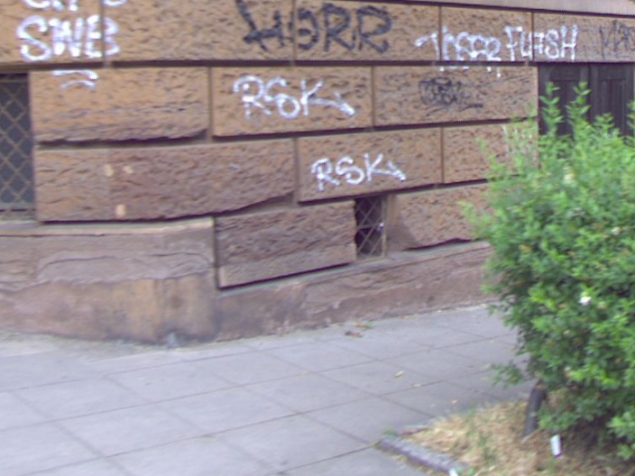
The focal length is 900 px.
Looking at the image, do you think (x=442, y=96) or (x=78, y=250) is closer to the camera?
(x=78, y=250)

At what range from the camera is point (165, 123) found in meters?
5.17

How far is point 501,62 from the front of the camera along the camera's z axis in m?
7.10

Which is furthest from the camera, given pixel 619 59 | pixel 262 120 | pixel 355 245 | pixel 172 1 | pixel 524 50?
pixel 619 59

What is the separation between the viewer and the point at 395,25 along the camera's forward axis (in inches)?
248

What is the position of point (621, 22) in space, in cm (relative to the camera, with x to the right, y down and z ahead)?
(278, -189, 808)

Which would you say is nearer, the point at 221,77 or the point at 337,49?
the point at 221,77

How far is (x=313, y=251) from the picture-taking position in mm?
5983

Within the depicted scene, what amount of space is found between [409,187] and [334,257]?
34.8 inches

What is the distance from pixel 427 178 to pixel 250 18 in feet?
6.34

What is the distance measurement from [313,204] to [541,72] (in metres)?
2.73

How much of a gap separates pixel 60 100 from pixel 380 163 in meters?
2.27

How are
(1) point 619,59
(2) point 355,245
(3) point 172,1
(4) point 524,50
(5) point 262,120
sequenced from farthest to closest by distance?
(1) point 619,59 → (4) point 524,50 → (2) point 355,245 → (5) point 262,120 → (3) point 172,1

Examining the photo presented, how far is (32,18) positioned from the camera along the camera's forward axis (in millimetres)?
5112

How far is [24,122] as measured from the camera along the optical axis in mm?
5355

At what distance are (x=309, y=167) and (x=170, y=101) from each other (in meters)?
1.13

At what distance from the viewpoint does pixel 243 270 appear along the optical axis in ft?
18.4

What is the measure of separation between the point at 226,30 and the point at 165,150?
0.82m

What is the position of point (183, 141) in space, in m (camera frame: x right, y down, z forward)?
(-0.79, -0.56, 5.28)

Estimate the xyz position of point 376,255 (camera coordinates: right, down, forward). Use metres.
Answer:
(0.43, 0.12, 6.50)

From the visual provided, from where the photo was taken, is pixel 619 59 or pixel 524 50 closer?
pixel 524 50

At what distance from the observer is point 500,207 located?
3.54 metres

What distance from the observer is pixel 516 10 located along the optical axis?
23.4 ft
